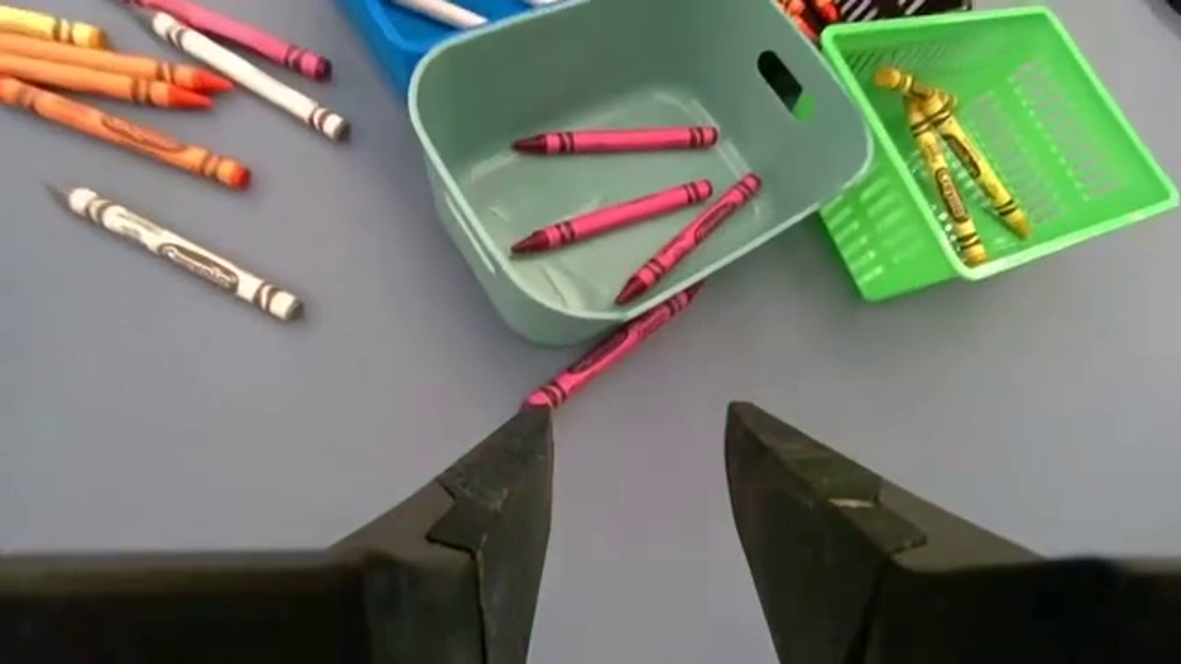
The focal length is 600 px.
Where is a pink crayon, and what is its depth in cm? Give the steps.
Position in the image: (657, 137)
Opposite edges: (513, 144), (718, 136)
Size in pixels = √((718 − 513)² + (144 − 136)²) = 205 px
Physical size ≈ 9.2 cm
Depth = focal length × physical size / size in pixels = 600 × 9.2 / 205 = 26.9 cm
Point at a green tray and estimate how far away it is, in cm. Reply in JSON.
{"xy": [1043, 120], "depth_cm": 29.5}
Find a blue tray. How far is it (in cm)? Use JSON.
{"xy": [408, 45], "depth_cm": 21.3}
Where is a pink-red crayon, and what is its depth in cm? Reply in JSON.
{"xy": [691, 237], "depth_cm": 24.7}
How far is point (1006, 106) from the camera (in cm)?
30.6
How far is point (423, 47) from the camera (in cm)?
21.3
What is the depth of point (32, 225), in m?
0.196
